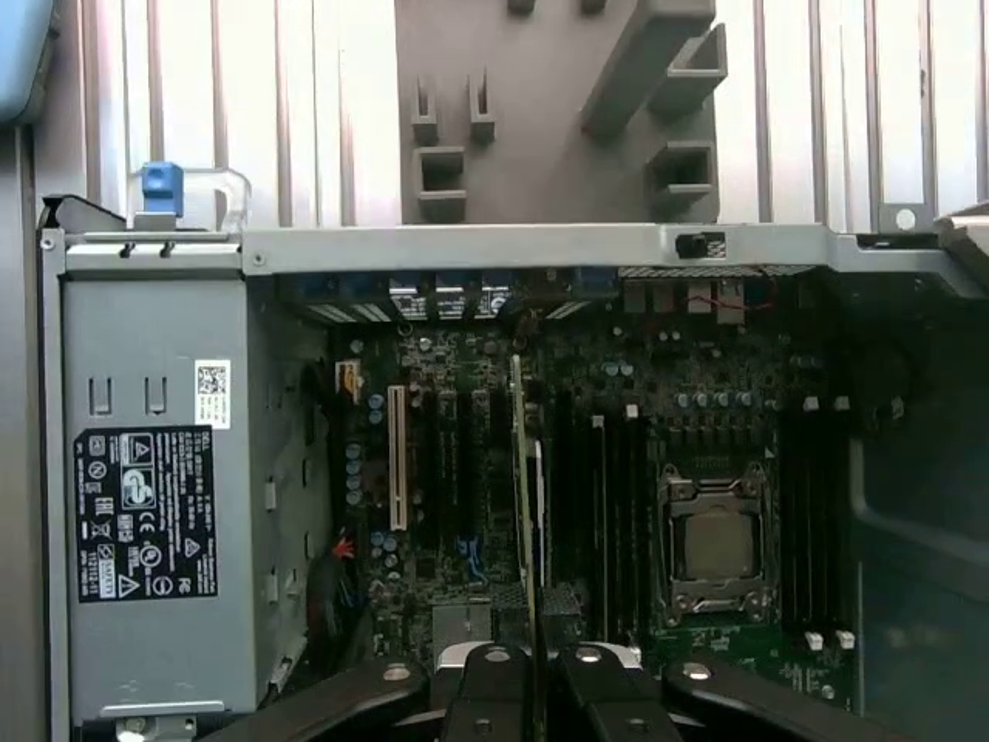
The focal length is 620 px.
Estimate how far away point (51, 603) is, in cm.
22.2
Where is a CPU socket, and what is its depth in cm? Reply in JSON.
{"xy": [719, 524], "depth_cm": 38.3}
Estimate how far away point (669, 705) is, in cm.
10.5
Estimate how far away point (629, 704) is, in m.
0.094
